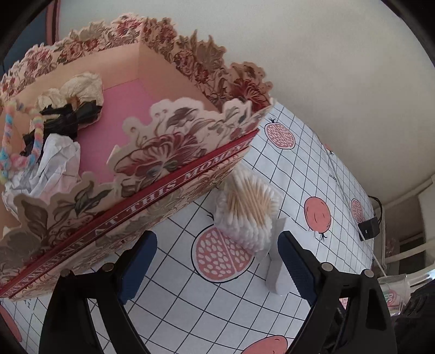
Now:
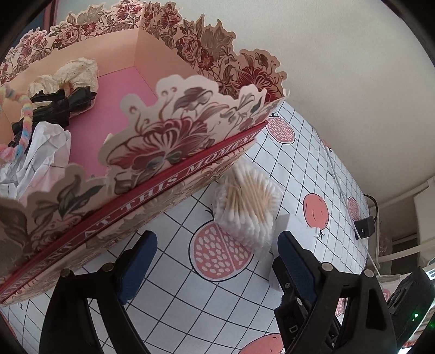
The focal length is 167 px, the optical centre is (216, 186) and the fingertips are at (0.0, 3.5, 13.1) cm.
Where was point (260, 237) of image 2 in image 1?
[259, 239]
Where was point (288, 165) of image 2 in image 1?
[288, 169]
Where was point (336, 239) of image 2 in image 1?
[340, 241]
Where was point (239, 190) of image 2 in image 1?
[238, 195]
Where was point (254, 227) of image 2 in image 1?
[253, 230]
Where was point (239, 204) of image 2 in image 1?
[238, 209]
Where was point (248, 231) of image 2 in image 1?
[247, 234]
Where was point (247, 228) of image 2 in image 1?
[246, 231]
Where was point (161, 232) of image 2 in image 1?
[165, 235]
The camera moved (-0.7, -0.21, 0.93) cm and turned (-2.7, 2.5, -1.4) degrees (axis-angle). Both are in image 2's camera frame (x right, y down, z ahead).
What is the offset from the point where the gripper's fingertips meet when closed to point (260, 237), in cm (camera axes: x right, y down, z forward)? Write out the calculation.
Same point in image 1: (259, 239)
Lens distortion: small
Corrected for the turn = (259, 239) rotated by (2.7, -2.5, 1.4) degrees = (250, 231)
Shift in x = 250 - 260 = -10 px
Pixels from centre = 250 - 216 = 34 px
Depth = (focal length × move right - pixels from centre × move ahead) / shift = (167 × (-0.7) - 34 × 0.93) / (-10) = (-116.9 - 31.62) / (-10) = -148.52 / (-10) = 14.9 cm
Right of the camera ≈ 4.1 cm
Down from the camera ≈ 4.7 cm
Offset = (right, down, depth) - fingertips = (4.1, 4.7, 14.9) - (0.0, 3.5, 13.1) = (4.1, 1.2, 1.8) cm
Between the fingers? maybe
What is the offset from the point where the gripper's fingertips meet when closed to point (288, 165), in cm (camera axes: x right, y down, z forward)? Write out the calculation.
Same point in image 1: (288, 169)
Lens distortion: small
Corrected for the turn = (288, 169) rotated by (2.7, -2.5, 1.4) degrees = (280, 163)
Shift in x = 280 - 288 = -8 px, too small to triangulate
Depth by eye ≈ 22.9 cm
Right of the camera ≈ 10.7 cm
Down from the camera ≈ -3.2 cm
Offset = (right, down, depth) - fingertips = (10.7, -3.2, 22.9) - (0.0, 3.5, 13.1) = (10.7, -6.7, 9.8) cm
Between the fingers? no
